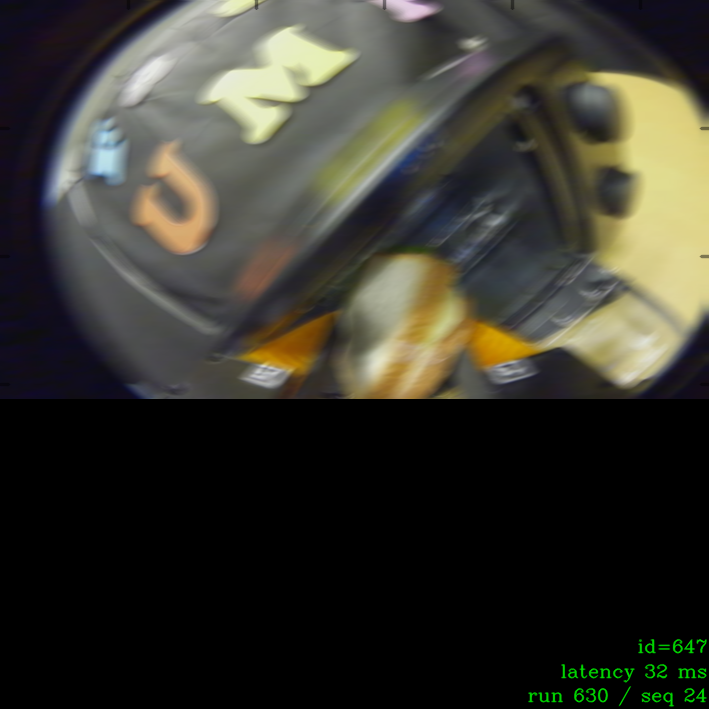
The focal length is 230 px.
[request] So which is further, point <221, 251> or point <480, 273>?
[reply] Point <221, 251> is farther.
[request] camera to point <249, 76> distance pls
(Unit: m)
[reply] Its depth is about 0.483 metres.
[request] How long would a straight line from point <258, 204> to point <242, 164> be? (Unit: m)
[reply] About 0.116 metres, straight-line.
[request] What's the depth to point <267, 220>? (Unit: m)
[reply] 0.522 metres from the camera.
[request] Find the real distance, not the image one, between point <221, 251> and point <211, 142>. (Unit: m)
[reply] They're about 0.326 metres apart.
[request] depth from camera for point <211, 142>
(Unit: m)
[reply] 0.499 metres, roughly.
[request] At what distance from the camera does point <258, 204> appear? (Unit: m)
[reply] About 0.518 metres from the camera.
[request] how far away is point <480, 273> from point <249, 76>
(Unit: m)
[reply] 0.692 metres
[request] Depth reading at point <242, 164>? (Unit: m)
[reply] It's 0.506 metres away.
